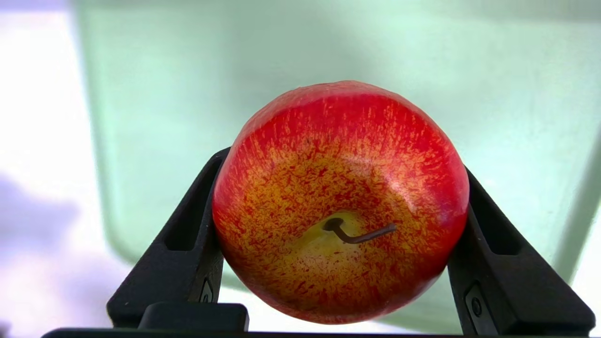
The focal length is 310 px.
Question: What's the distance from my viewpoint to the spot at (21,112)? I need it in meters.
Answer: 0.294 meters

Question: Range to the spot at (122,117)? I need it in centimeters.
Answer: 26.6 centimeters

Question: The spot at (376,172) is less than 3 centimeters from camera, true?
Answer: No

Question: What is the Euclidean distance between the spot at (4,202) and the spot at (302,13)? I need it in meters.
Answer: 0.378 meters

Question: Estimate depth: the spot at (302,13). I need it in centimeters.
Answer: 20.9 centimeters

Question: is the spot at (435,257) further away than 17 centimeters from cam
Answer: No

